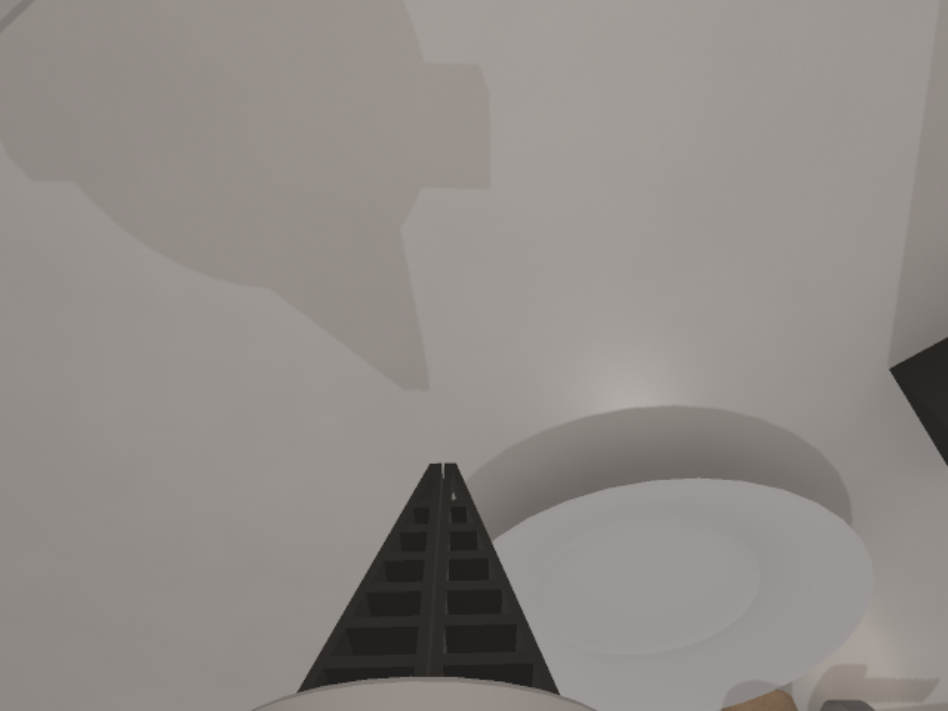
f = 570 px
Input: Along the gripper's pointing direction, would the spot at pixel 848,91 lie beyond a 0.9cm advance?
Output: Yes
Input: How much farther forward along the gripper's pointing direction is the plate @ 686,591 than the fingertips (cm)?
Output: 1.1cm
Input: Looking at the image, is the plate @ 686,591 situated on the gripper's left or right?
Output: Right
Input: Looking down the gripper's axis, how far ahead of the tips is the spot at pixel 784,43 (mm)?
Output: 21mm
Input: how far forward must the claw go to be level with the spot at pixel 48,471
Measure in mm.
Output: 21mm
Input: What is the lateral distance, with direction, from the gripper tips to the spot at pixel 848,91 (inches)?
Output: Right 3.6in
